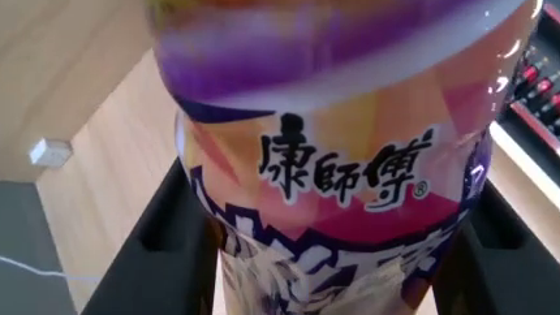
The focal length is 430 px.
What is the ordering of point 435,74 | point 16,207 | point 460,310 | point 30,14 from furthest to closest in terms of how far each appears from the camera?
point 16,207
point 30,14
point 460,310
point 435,74

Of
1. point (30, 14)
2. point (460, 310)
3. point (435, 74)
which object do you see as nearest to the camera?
point (435, 74)

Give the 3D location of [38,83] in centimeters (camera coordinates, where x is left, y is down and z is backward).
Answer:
(59.9, -18.3, -105.3)

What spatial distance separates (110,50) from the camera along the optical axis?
1078 mm

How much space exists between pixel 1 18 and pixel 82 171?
1.828 ft

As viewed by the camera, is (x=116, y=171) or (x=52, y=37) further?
(x=116, y=171)

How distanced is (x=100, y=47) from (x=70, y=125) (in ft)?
0.90

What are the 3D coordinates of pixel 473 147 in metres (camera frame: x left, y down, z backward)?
(-0.033, -0.002, -0.072)

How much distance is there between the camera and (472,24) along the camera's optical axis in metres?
0.06

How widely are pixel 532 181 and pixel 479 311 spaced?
666mm

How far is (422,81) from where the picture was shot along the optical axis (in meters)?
0.06

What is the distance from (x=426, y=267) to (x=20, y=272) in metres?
1.28

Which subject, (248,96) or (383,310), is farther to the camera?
(383,310)

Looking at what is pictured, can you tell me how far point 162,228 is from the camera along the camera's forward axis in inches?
3.57

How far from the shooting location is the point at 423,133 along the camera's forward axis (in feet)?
0.21

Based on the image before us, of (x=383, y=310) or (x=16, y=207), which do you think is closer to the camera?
(x=383, y=310)

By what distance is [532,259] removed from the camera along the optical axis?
7.9 cm

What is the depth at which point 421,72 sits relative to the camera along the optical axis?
0.06 meters

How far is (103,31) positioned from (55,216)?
0.65m

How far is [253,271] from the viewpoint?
8.6cm

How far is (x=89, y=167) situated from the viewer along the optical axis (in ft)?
4.33

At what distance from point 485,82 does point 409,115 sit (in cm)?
1.3

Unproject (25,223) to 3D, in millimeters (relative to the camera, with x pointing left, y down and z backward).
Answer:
(723, 186, -1223)
